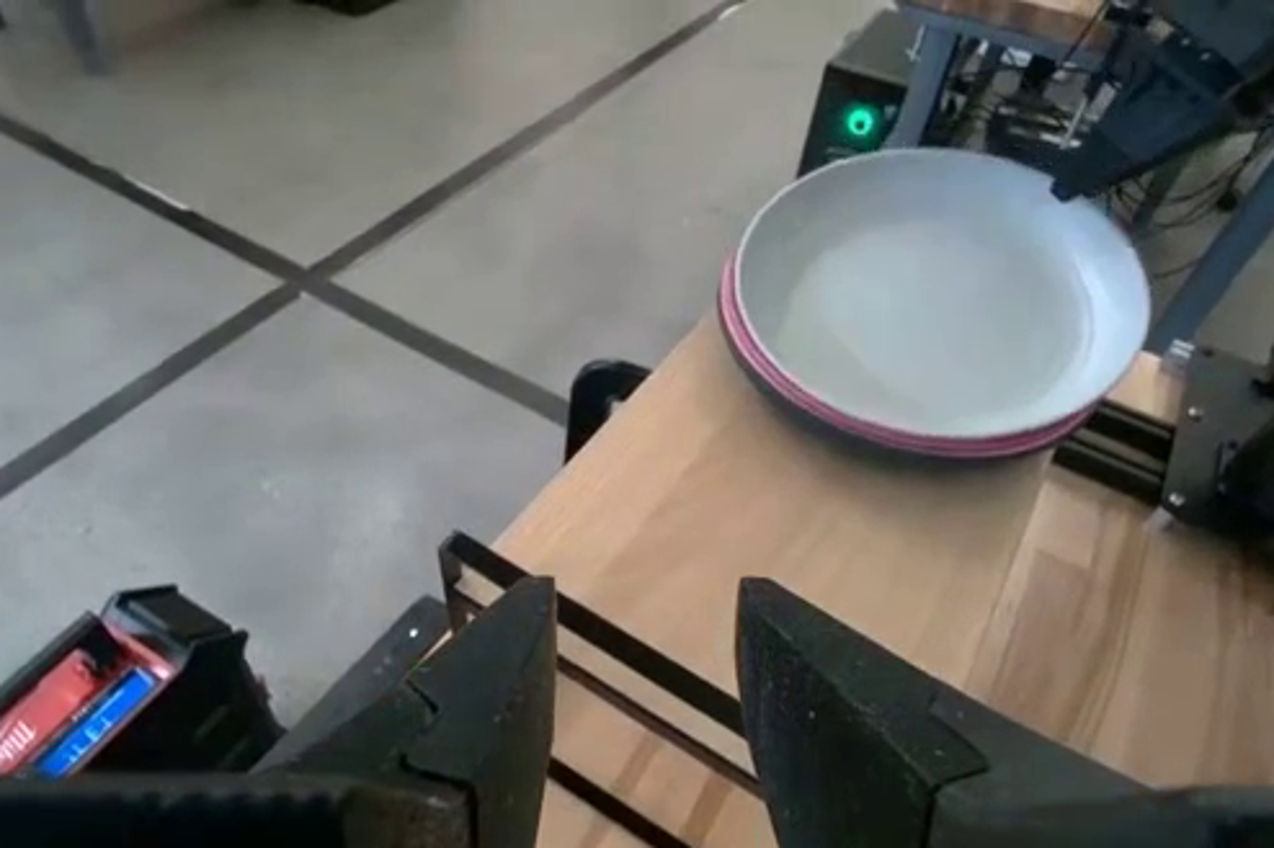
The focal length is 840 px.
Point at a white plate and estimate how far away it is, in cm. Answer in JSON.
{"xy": [945, 292], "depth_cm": 45.5}
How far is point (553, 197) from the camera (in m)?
2.414
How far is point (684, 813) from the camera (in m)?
0.437
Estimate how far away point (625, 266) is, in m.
2.203
